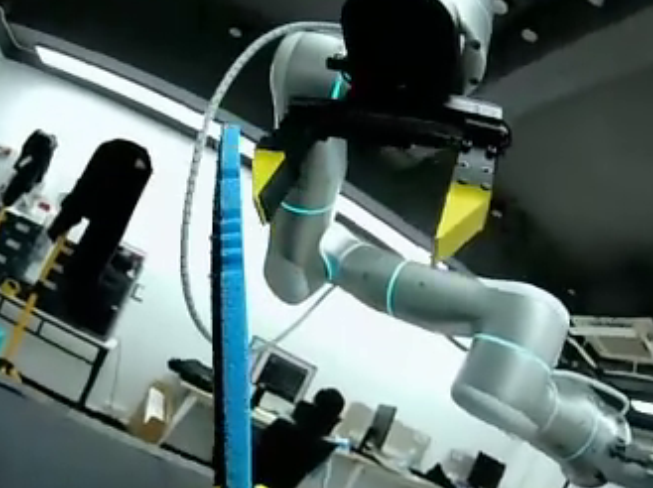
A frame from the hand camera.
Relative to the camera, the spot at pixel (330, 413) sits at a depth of 7.1 ft.
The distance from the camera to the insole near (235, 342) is 0.3 ft.
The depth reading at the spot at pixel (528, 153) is 9.8 ft.
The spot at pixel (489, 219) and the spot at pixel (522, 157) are 3.0 ft apart.
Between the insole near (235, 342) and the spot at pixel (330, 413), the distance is 7.5 ft.
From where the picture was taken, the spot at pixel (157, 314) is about 9.8 ft away.
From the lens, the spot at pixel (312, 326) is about 11.5 ft away.
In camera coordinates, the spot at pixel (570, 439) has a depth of 1.7 ft.
